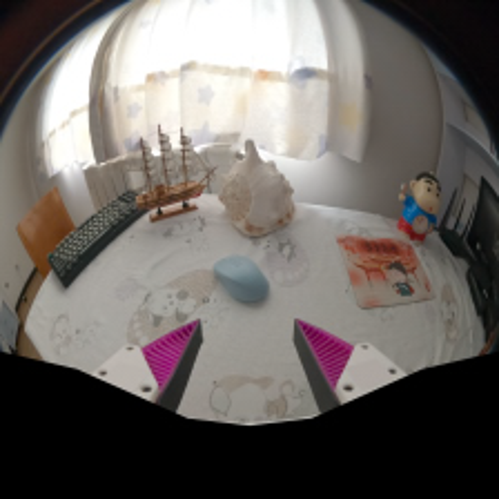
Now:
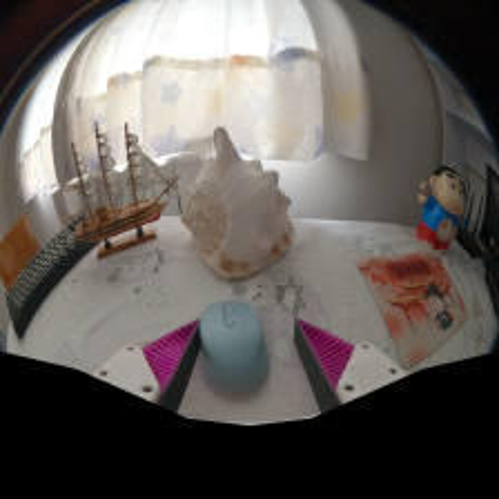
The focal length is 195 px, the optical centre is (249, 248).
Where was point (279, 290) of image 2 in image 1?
[280, 245]
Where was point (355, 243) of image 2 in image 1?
[338, 224]
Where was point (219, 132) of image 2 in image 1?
[248, 143]
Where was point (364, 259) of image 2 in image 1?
[342, 235]
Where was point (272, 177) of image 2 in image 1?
[280, 177]
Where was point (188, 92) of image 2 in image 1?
[219, 94]
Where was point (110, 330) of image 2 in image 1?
[169, 265]
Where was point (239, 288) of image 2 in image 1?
[256, 242]
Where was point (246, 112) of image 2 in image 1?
[266, 118]
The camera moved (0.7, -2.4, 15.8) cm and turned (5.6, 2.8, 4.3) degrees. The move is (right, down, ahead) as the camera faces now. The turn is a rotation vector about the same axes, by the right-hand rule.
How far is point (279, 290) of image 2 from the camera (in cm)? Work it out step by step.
Same point in image 1: (280, 245)
Lens distortion: small
With the camera's turn undone = (280, 245) rotated by (-5.6, -2.8, -4.3) degrees = (271, 262)
Parallax in y = 262 − 290 = -28 px
Pixels from centre = 262 − 248 = 14 px
Depth = (focal length × move down − pixels from centre × move ahead) ÷ parallax = (195 × (-2.4) − 14 × 15.8) ÷ (-28) = (-468 − 221.2) ÷ (-28) = -689.2 ÷ (-28) = 24.6 cm
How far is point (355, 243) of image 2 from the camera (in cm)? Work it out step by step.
Same point in image 1: (338, 224)
Lens distortion: too large to triangulate
Depth by eye ≈ 33.2 cm
